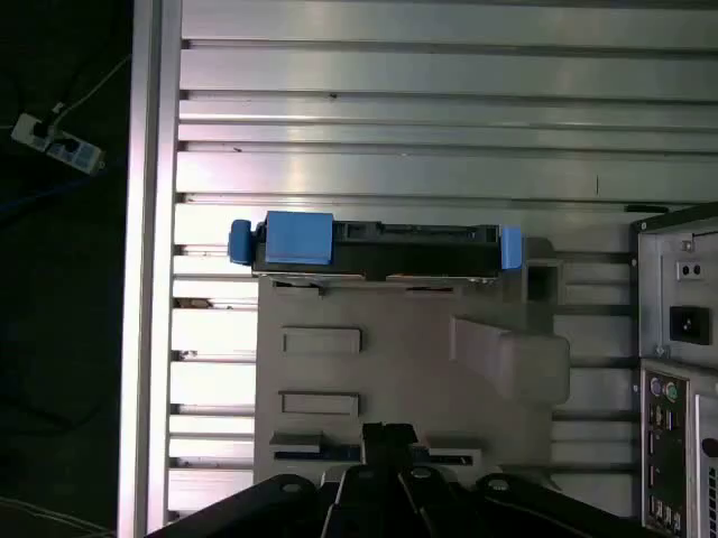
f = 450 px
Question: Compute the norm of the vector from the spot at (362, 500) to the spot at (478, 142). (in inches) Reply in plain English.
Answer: In the real scene, the spot at (362, 500) and the spot at (478, 142) are separated by 11.9 inches, point to point.

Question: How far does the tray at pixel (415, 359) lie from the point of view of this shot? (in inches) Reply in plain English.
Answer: The z-distance from the camera to the tray at pixel (415, 359) is 12.9 inches.

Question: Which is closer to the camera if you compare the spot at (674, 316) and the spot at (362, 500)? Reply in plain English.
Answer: Of the two, the spot at (674, 316) and the spot at (362, 500), the one nearest the camera is the spot at (362, 500).

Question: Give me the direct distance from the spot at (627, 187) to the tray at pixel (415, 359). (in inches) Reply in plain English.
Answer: As the crow flies, the spot at (627, 187) to the tray at pixel (415, 359) is 8.2 inches.

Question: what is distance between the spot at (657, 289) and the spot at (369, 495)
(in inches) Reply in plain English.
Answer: The distance separating the spot at (657, 289) and the spot at (369, 495) is roughly 12.7 inches.

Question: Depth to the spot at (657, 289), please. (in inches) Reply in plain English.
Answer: Relative to the camera, the spot at (657, 289) sits at a depth of 12.8 inches.

